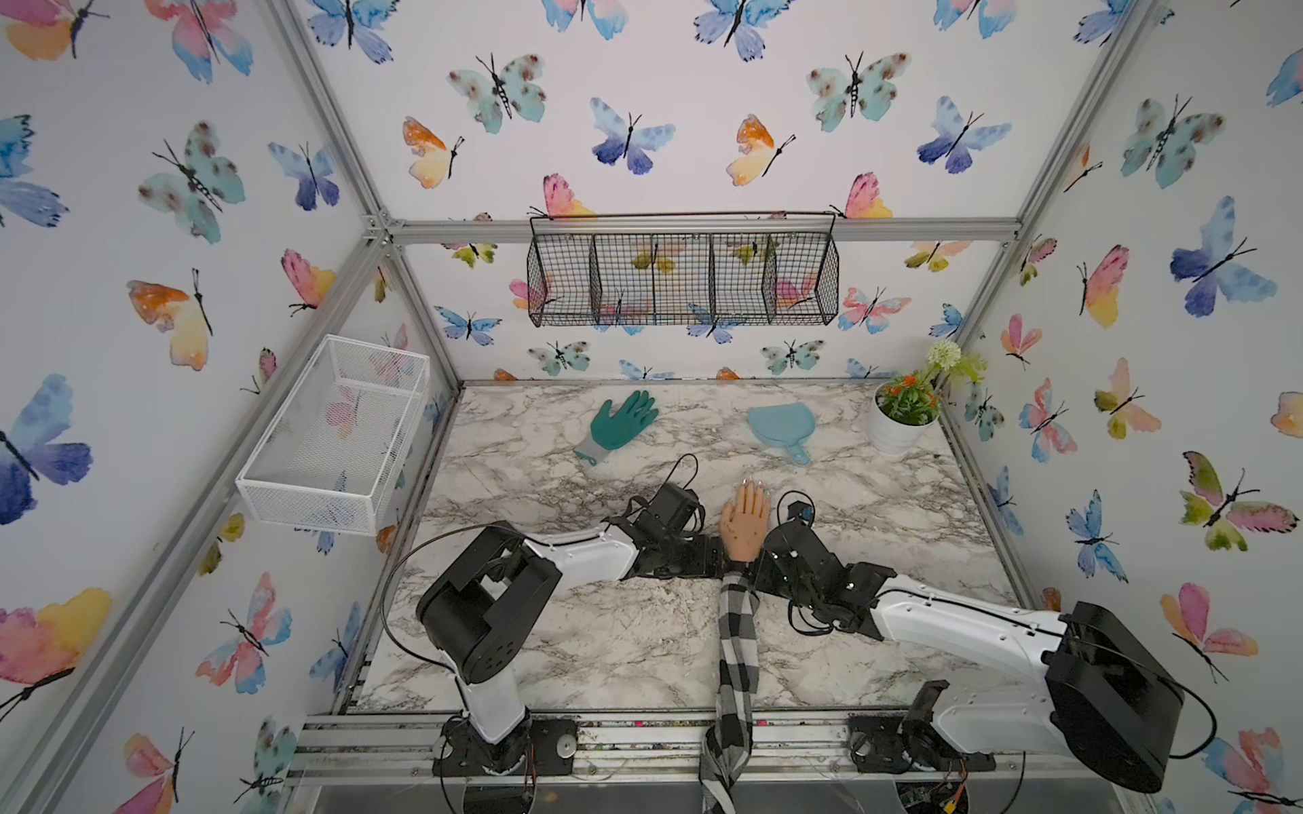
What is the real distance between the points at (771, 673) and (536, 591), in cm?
51.5
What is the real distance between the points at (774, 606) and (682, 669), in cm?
19.2
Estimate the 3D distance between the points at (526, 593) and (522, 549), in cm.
5.9
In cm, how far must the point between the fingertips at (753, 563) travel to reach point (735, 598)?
6.7
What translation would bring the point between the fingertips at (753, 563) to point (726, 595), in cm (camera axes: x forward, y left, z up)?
-1.9, 4.8, -4.8
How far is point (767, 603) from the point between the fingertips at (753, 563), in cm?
8.8
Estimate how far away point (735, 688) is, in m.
0.75
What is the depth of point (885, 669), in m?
0.83
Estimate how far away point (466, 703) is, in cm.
57.2
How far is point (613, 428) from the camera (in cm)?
114.5
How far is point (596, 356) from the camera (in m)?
1.23
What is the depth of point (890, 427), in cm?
102.1
